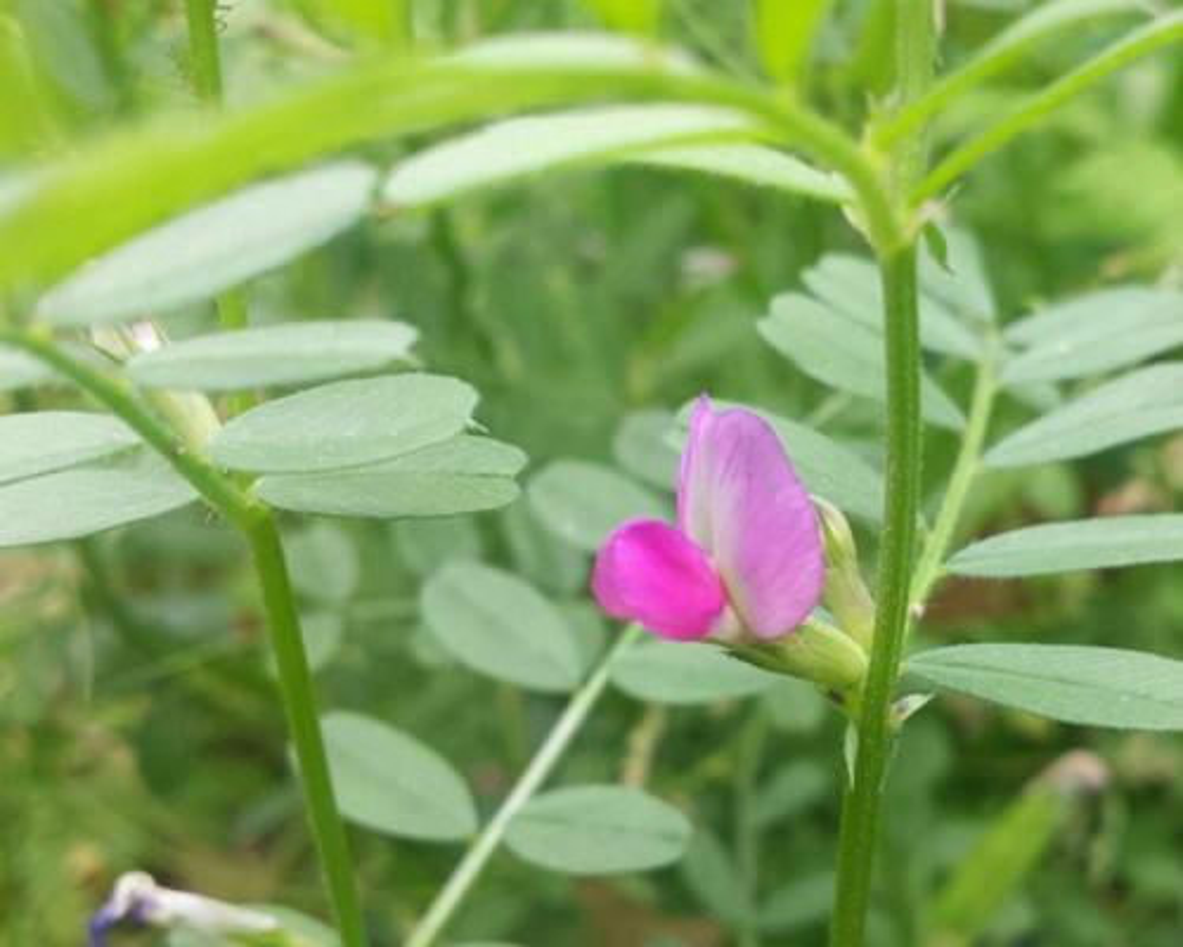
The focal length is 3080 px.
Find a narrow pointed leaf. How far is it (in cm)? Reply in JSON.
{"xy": [552, 147], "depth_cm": 16.5}
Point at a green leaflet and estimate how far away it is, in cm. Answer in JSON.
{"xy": [214, 247], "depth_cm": 17.4}
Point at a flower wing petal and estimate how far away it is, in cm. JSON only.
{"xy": [751, 519], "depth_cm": 20.9}
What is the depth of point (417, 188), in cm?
16.3
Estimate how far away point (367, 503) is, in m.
0.23
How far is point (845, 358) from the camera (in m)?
0.26
